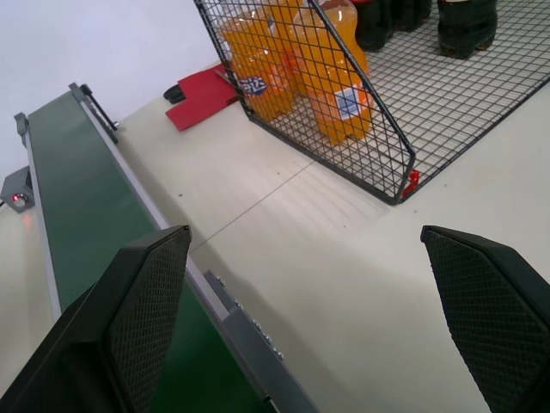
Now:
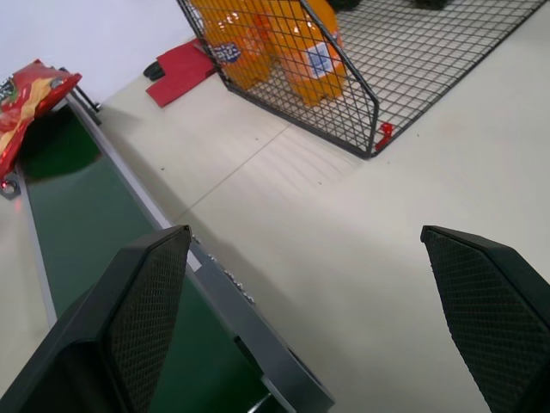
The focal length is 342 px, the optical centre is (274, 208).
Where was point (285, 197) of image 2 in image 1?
[307, 237]
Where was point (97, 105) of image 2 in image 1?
[115, 123]
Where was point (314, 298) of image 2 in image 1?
[338, 349]
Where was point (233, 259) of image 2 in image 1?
[251, 299]
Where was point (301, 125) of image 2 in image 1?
[324, 163]
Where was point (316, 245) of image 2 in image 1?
[340, 292]
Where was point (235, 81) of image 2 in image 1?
[257, 112]
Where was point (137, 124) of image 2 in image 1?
[155, 146]
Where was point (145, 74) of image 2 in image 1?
[165, 96]
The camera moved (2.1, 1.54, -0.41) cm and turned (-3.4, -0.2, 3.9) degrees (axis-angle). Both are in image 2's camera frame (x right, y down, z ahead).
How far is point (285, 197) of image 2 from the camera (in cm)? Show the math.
Same point in image 1: (307, 237)
Lens distortion: small
Without the rotation = (307, 237) rotated by (3.4, 0.2, -3.9) degrees = (309, 214)
Disparity in x = 309 - 285 = 24 px
Pixels from centre = 309 - 274 = 35 px
Depth = (focal length · move right - pixels from centre · move ahead) / disparity = (342 · 2.1 - 35 · (-0.41)) / 24 = (718.2 - (-14.35)) / 24 = 732.55 / 24 = 30.5 cm
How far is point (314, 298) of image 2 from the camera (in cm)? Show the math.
Same point in image 1: (338, 349)
Lens distortion: small
Without the rotation = (338, 349) rotated by (3.4, 0.2, -3.9) degrees = (346, 321)
Disparity in x = 346 - 314 = 32 px
Pixels from centre = 346 - 274 = 72 px
Depth = (focal length · move right - pixels from centre · move ahead) / disparity = (342 · 2.1 - 72 · (-0.41)) / 32 = (718.2 - (-29.52)) / 32 = 747.72 / 32 = 23.4 cm
